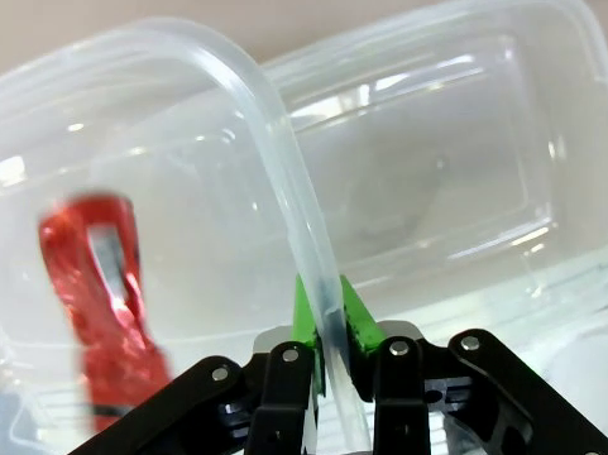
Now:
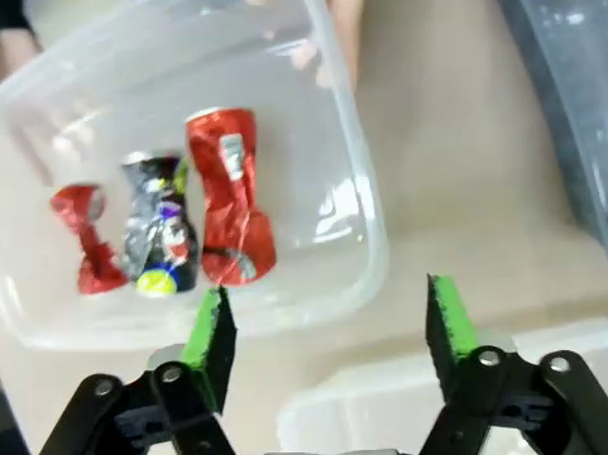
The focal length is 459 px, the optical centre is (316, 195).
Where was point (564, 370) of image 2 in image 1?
on the gripper
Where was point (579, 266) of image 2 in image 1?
out of view
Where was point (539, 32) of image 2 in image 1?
out of view
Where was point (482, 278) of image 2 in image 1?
out of view
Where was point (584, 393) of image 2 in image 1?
on the gripper
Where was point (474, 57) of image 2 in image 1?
out of view
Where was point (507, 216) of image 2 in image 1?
out of view
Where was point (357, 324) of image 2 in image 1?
[196, 79]
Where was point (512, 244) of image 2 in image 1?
out of view
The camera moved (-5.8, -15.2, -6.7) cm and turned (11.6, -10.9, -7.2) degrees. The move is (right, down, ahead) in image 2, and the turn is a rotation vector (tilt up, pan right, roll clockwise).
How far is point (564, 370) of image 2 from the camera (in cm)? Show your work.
In image 1: it moves with the camera, so can't triangulate
Depth by eye ≈ 9.3 cm
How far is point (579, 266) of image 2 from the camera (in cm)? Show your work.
In image 1: out of view, so can't triangulate
Depth by eye ≈ 36.9 cm
